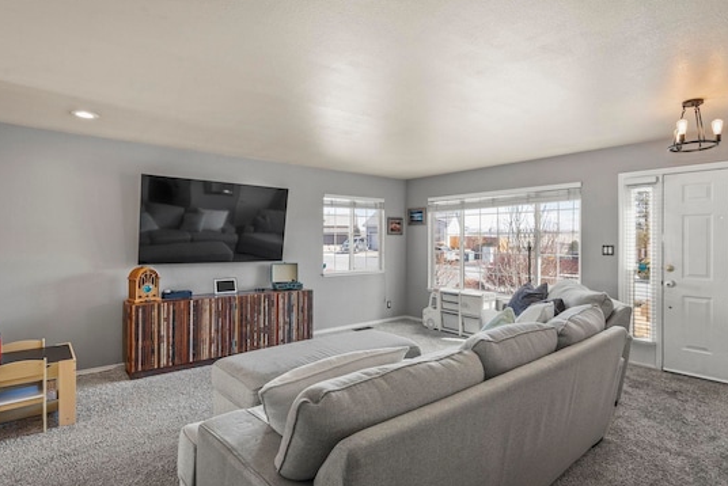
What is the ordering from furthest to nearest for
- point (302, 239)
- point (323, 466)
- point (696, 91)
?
1. point (302, 239)
2. point (696, 91)
3. point (323, 466)

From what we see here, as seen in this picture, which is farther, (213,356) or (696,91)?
(213,356)

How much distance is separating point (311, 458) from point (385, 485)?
0.22 m

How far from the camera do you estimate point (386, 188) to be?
649cm

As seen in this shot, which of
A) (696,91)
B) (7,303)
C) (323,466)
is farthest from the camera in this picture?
(7,303)

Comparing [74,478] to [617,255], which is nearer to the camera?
[74,478]

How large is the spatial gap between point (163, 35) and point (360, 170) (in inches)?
154

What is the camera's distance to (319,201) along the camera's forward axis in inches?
225

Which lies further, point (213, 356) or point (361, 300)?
point (361, 300)

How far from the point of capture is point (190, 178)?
15.3 feet

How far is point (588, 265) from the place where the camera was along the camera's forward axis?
4.55 metres

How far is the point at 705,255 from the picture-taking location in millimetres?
3768

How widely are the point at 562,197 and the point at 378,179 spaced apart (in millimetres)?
2703

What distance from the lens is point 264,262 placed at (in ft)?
17.2

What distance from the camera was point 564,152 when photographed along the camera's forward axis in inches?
181

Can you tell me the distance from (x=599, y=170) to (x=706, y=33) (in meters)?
2.71

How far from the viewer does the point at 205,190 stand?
457 cm

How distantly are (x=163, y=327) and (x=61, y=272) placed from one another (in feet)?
3.55

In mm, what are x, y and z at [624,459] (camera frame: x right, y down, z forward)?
(1528, 1270, 2400)

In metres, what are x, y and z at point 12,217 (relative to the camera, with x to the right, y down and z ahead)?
(-3.15, -0.23, 3.76)

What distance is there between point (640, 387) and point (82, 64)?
478cm

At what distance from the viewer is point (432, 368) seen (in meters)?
1.50

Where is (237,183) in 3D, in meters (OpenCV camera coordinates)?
(-1.48, -0.69, 4.84)
